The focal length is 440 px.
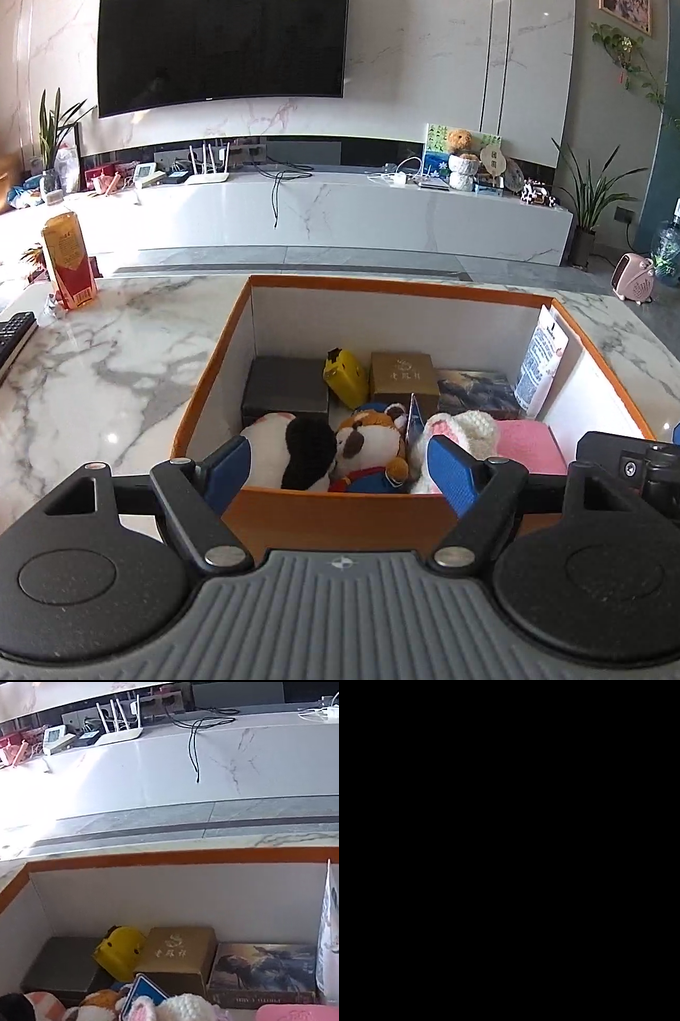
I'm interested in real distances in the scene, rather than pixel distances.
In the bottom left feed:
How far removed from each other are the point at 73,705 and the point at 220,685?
698mm

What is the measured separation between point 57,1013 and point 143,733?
5.573 ft

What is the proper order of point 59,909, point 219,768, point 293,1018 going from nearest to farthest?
point 293,1018 < point 59,909 < point 219,768

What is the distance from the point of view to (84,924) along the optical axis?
0.422 m

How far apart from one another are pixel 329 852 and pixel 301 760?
145.8cm

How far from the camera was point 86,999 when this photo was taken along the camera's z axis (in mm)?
304

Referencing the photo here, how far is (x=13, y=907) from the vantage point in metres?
0.385

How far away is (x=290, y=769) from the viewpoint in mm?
1702

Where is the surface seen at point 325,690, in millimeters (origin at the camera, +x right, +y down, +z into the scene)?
(662, -742, 1804)

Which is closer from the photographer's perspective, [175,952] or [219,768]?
[175,952]

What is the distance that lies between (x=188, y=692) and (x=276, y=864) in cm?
179.0

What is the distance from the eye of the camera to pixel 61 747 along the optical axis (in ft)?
6.493

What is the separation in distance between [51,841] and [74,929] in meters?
1.506

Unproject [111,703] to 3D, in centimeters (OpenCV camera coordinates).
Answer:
(-28.3, -69.1, 196.1)

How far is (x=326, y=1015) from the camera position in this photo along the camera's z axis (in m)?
0.290

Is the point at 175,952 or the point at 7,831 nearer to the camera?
the point at 175,952

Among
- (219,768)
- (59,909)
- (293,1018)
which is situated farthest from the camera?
(219,768)

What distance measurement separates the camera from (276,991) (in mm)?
321

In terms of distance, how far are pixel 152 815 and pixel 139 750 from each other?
284 mm

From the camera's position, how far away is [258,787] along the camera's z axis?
1773mm

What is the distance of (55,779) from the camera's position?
195.4 cm

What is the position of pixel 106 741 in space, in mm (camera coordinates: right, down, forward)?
(-279, -485, 1879)

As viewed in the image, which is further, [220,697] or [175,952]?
[220,697]
